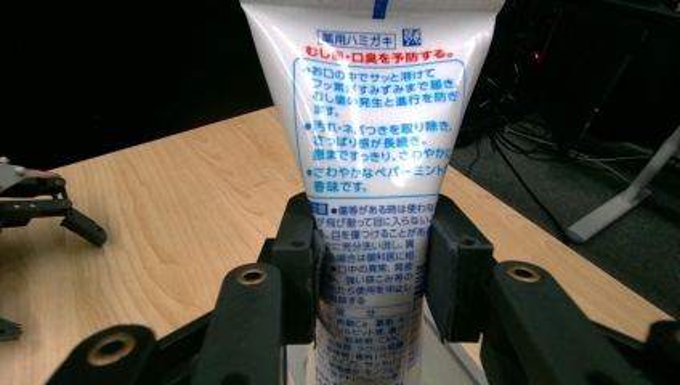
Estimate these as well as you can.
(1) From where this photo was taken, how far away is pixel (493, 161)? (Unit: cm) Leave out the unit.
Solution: 164.2
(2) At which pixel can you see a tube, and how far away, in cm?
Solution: (372, 161), 7.7 cm
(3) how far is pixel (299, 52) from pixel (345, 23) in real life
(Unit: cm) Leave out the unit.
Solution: 1.1
